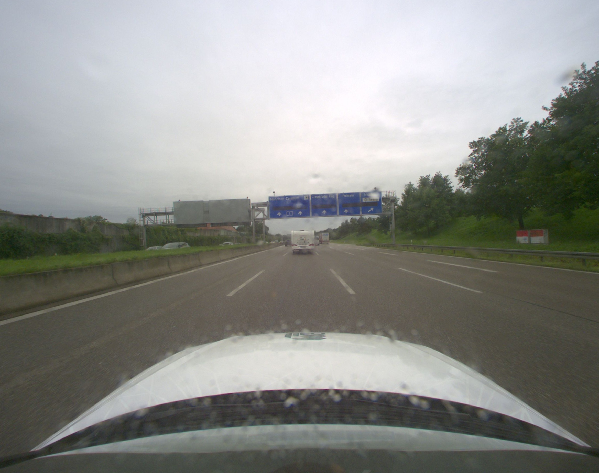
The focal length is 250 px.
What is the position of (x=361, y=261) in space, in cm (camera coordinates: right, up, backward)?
(423, -168, -1692)

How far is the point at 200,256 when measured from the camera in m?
15.8

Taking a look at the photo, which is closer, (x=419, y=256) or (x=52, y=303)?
(x=52, y=303)

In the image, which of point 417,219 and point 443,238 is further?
point 417,219

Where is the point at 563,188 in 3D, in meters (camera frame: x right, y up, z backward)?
(19.61, 3.51, -18.27)

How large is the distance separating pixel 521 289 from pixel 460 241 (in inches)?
1197

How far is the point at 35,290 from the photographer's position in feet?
20.1

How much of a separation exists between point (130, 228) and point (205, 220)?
15.7 meters

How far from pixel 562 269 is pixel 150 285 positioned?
17383mm

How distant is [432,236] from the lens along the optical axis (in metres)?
46.9

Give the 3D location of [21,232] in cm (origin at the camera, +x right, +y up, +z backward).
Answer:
(-3385, 51, -3056)

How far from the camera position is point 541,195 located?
21343 millimetres

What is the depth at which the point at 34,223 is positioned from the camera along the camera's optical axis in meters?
33.4

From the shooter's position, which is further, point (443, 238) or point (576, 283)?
point (443, 238)

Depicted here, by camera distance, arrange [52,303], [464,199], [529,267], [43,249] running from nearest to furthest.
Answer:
[52,303] < [529,267] < [464,199] < [43,249]

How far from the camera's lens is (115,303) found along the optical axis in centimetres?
628

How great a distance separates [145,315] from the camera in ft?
17.1

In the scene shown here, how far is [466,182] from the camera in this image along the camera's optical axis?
3088 centimetres

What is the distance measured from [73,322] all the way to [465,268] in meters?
14.7

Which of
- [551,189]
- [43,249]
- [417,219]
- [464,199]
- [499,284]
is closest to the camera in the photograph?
[499,284]

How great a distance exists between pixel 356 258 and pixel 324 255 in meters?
4.52

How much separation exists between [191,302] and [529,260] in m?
18.1

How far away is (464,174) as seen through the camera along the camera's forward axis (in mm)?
30634
